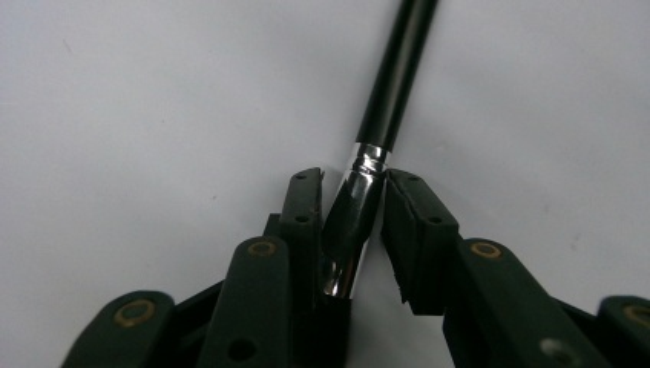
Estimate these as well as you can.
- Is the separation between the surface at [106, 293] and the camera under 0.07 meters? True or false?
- false
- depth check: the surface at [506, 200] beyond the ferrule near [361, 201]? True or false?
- true
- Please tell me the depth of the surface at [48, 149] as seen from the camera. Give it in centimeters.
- about 11.2 centimeters
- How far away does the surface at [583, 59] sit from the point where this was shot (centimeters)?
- about 11.2 centimeters
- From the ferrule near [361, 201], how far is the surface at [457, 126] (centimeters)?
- about 4.7 centimeters
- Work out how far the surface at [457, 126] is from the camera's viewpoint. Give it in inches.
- about 4.4 inches
